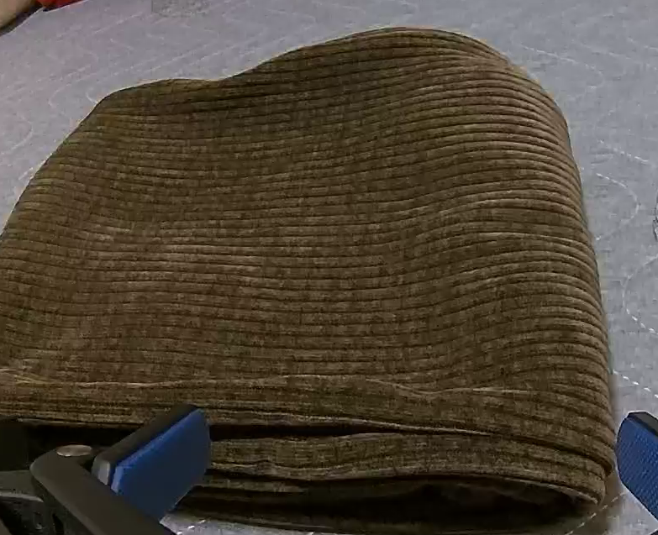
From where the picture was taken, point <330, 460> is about 23cm away.
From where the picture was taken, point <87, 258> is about 33cm away.
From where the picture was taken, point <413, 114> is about 34cm away.
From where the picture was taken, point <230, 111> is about 38cm away.
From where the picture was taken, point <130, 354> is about 29cm away.
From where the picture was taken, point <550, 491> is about 22cm away.
